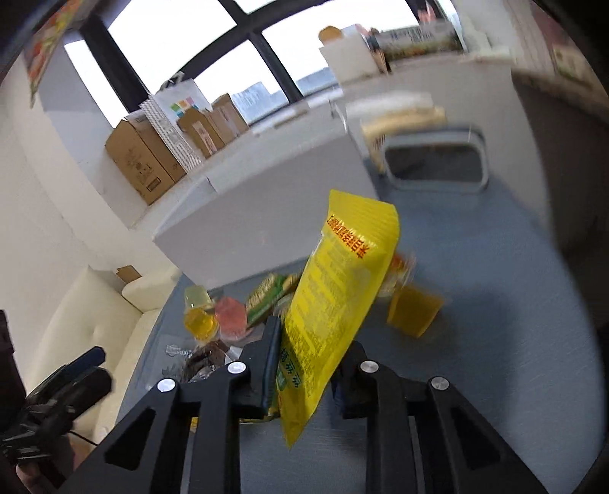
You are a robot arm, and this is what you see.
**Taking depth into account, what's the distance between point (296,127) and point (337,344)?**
~36.7 cm

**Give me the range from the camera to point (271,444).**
~13.7 cm

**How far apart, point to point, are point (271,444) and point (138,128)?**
~102.3 cm

